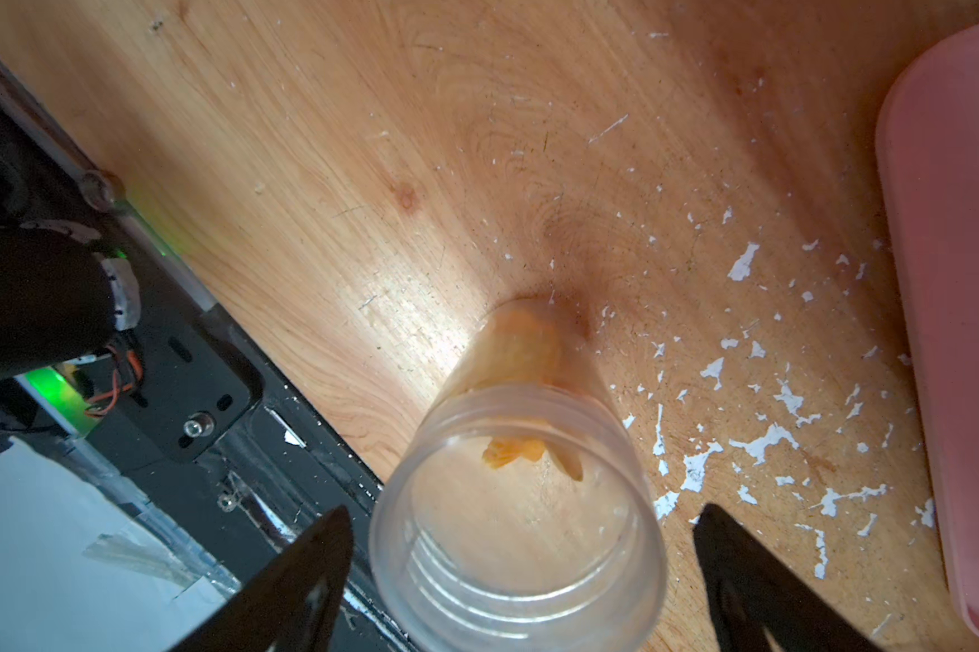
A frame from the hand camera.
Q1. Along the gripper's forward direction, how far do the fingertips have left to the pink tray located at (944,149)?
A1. Close to 5.0 in.

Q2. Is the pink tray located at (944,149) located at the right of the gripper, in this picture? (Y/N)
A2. Y

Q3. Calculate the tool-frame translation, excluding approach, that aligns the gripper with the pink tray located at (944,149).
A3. Go 7.6 in to the right and 2.9 in up.

